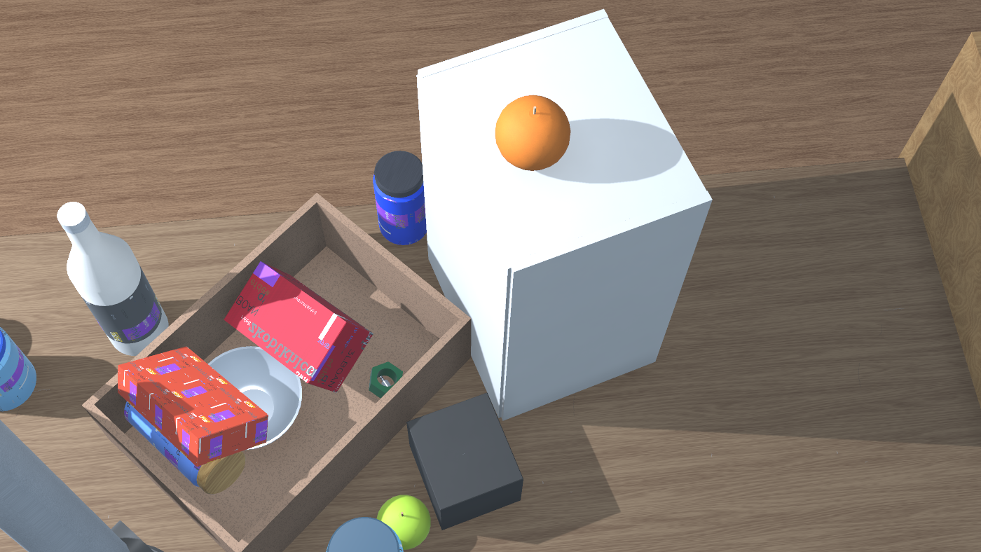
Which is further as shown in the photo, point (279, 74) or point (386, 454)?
point (279, 74)

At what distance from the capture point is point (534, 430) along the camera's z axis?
1.532m

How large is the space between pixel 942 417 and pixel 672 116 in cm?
131.9

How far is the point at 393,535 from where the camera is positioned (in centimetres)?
132.0

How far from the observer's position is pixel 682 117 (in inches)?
107.95

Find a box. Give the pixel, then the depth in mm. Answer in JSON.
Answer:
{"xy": [298, 327], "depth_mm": 1464}

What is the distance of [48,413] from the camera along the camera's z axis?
153.2cm

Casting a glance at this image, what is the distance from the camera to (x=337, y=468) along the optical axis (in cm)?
142.2

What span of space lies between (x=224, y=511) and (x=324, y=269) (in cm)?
34.2

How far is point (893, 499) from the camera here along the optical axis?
149.9cm

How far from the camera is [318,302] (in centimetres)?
146.1

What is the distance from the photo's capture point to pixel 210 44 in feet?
9.223

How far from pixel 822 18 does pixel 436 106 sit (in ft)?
6.142

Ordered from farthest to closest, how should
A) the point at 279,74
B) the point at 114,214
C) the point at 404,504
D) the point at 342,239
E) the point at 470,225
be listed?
the point at 279,74, the point at 114,214, the point at 342,239, the point at 404,504, the point at 470,225

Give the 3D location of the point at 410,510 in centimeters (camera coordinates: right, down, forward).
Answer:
(-9.2, 27.2, 142.5)

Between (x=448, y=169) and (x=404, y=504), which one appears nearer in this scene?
(x=448, y=169)

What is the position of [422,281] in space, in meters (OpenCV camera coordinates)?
(-0.082, 0.007, 1.488)

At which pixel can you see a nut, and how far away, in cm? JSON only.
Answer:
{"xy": [381, 371], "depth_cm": 153.6}

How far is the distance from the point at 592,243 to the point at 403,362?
0.460 meters
